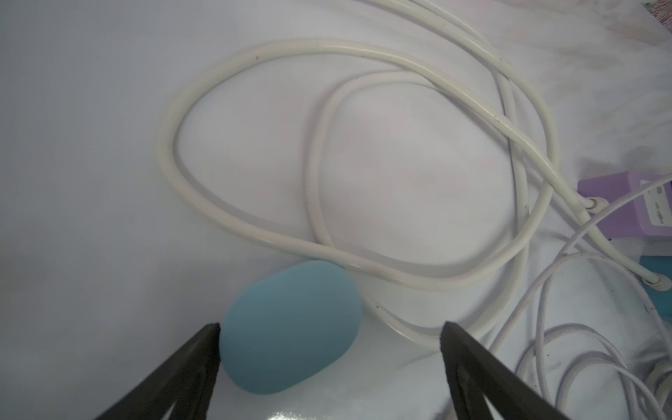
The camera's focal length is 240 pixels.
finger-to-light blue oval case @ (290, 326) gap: 20 mm
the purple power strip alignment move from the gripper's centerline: 221 mm to the right, 16 mm up
